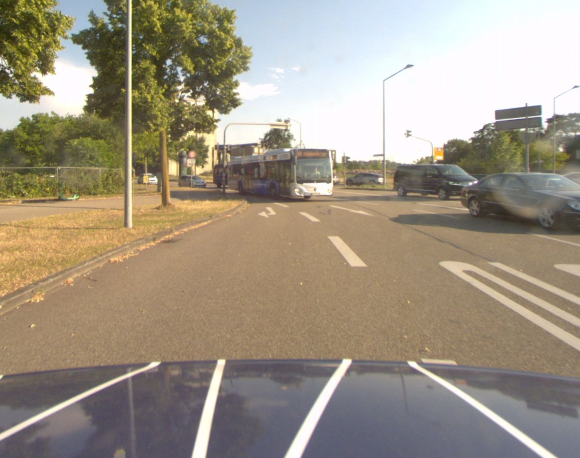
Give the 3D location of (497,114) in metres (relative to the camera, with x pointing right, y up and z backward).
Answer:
(11.39, 6.62, -22.74)

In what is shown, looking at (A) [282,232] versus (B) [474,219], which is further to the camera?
(B) [474,219]

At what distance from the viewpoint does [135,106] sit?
10356 mm

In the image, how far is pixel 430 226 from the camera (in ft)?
39.3

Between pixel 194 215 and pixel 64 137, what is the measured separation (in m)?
28.5

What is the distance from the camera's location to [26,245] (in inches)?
295

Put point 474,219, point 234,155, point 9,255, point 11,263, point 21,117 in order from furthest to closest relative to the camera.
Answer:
point 21,117, point 234,155, point 474,219, point 9,255, point 11,263

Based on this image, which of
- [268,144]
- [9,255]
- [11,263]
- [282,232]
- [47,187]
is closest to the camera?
[11,263]

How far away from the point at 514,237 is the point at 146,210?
12.5 metres

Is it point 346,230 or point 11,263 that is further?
point 346,230

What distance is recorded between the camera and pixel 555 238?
10.1 metres

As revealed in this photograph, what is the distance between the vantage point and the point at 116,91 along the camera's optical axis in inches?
513

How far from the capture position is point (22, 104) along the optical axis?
6572 mm

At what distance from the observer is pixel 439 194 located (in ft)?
72.4

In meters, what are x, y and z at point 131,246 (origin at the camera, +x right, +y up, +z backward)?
(-3.45, -0.40, -7.69)

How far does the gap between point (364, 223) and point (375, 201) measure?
9288 mm

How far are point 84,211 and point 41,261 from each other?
27.1ft

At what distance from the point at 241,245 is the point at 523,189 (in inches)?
368

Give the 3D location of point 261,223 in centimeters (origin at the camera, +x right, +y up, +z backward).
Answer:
(-105, 21, -1253)

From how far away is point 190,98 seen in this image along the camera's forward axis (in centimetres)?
1546

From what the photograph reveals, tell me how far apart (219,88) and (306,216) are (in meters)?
6.64

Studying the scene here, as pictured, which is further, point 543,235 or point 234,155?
point 234,155

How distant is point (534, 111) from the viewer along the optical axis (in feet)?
71.6
